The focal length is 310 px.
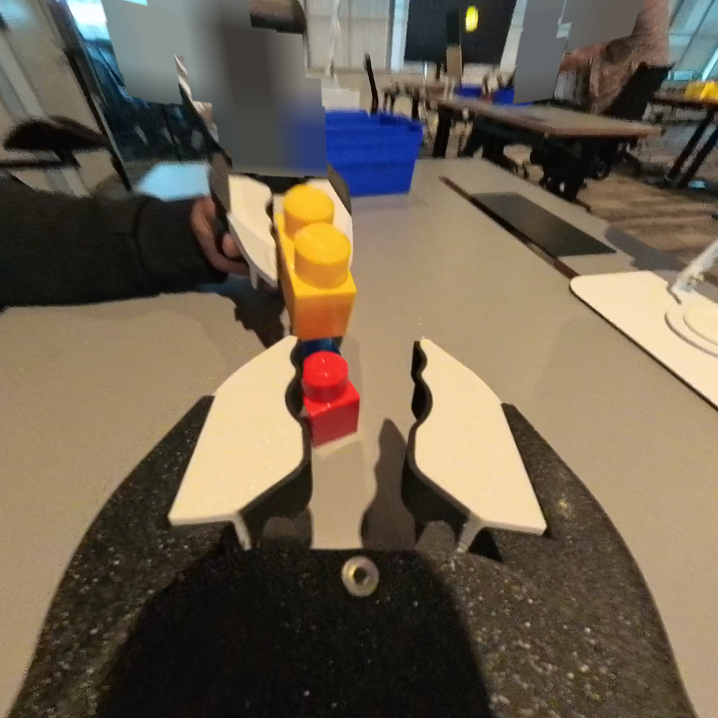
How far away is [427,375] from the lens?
10.0cm

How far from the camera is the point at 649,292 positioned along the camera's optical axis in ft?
1.094

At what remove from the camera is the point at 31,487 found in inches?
6.87

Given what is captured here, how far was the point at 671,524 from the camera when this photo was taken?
169mm

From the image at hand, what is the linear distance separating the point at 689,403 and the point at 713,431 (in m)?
0.025

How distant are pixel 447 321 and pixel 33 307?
398 mm

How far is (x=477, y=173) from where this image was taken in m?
0.681

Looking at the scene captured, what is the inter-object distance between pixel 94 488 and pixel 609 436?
322 mm

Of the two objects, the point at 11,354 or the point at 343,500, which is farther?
the point at 11,354

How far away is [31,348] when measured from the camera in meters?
0.254

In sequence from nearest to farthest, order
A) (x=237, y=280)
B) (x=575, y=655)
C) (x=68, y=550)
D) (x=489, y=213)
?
1. (x=575, y=655)
2. (x=68, y=550)
3. (x=237, y=280)
4. (x=489, y=213)

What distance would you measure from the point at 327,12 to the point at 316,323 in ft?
23.294

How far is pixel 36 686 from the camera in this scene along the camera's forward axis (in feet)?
0.134

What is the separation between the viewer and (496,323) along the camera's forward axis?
0.294 m

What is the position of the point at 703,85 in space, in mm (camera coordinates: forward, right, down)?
(3124, 3475, -2761)

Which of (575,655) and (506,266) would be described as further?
(506,266)

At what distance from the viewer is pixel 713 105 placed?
2937 millimetres

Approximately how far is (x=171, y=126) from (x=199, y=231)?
14.554 feet

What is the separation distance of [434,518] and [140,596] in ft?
0.183

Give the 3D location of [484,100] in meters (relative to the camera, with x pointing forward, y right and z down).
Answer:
(3.051, 1.245, -2.549)

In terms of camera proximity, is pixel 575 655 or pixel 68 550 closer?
pixel 575 655

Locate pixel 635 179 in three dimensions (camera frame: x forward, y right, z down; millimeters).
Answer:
(3680, 3287, -2135)

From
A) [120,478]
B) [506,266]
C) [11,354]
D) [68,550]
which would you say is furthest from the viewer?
[506,266]
